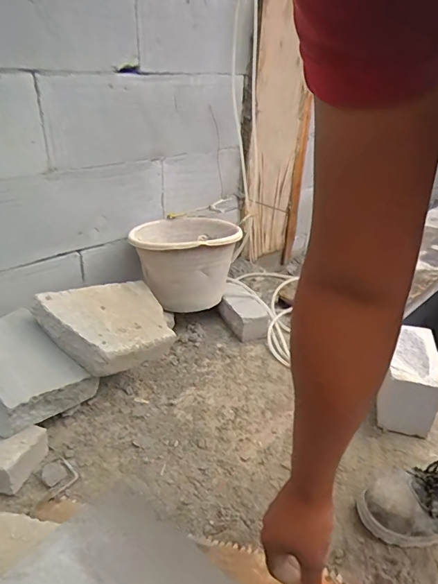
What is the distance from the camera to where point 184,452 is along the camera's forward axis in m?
0.780

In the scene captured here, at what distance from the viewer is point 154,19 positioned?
3.096 ft

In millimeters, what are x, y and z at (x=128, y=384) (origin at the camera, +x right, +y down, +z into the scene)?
(-210, 215, 935)

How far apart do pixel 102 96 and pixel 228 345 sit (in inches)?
27.07

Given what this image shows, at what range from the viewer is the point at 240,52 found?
1135mm

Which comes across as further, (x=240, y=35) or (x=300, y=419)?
(x=240, y=35)

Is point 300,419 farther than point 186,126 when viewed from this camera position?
No

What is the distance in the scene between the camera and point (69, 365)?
0.799 metres

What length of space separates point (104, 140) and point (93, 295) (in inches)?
15.25

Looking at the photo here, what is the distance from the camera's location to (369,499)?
0.651 metres

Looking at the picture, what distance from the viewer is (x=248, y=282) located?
4.668ft

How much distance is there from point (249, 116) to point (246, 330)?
668 mm

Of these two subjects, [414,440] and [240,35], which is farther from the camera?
[240,35]

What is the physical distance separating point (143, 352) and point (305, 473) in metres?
0.529

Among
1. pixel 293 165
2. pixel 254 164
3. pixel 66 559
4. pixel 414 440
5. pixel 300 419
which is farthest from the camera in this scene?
pixel 293 165

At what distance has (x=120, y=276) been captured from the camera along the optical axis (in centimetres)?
118.2

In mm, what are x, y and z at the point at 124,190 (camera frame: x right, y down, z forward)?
(-254, -273, 1082)

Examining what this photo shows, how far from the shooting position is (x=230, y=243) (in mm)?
1009

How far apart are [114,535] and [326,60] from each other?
297mm

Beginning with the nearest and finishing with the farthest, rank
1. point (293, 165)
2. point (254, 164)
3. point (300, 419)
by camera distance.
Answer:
point (300, 419), point (254, 164), point (293, 165)

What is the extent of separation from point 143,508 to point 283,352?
2.824 ft

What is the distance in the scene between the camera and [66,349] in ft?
2.653

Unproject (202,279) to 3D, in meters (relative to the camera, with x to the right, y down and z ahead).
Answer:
(-0.043, -0.033, 1.023)
